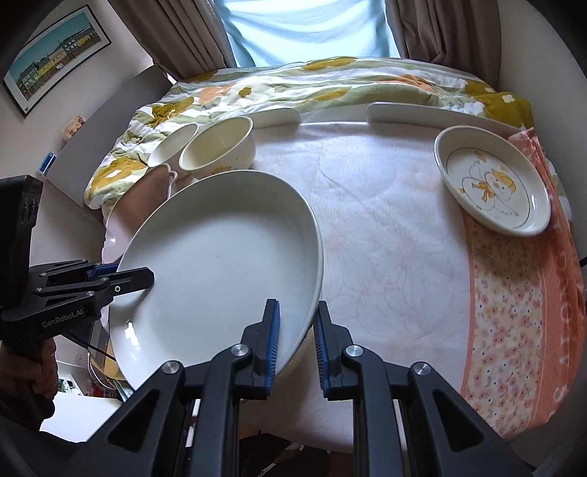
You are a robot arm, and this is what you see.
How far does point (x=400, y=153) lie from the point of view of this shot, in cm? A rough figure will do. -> 25
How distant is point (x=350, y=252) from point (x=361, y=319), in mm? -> 64
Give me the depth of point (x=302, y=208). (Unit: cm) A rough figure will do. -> 14
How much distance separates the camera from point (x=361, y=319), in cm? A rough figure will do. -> 18
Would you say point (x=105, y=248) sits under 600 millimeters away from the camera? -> yes
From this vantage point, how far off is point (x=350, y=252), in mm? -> 209
